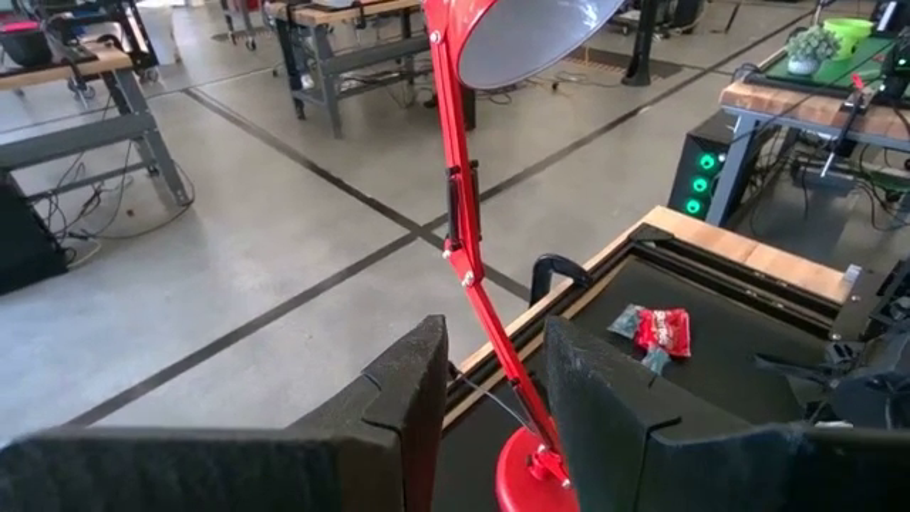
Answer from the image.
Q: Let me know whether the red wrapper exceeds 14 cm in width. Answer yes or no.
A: No.
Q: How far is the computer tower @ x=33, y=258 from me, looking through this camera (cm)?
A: 224.1
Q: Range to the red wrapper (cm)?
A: 64.6
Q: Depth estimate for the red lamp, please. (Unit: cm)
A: 28.4
